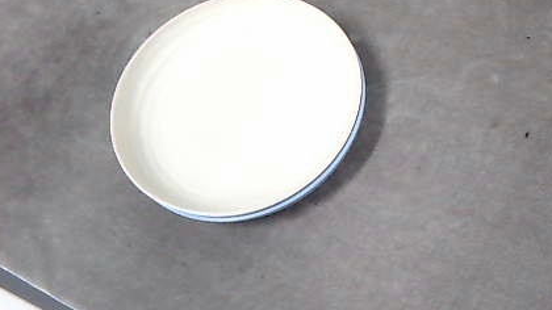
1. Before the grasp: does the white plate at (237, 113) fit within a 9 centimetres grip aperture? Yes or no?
no
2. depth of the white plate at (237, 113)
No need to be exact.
49 centimetres
